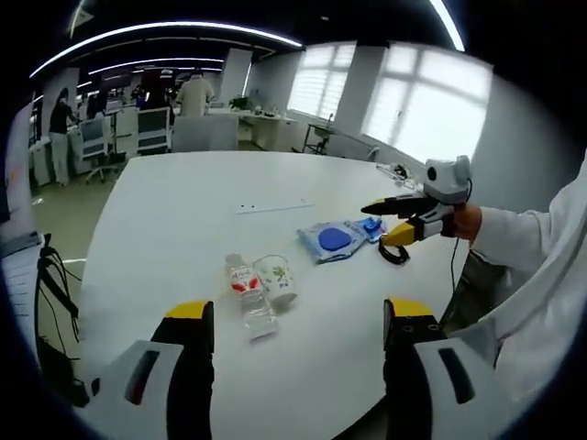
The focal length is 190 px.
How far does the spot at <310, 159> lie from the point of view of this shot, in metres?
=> 1.213m.
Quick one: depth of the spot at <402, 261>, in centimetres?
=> 52.7cm.
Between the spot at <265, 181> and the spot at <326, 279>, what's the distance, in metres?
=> 0.496m.
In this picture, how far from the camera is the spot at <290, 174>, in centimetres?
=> 90.4cm.
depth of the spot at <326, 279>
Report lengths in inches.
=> 16.8in.
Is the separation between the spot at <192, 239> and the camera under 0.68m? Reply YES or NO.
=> YES.
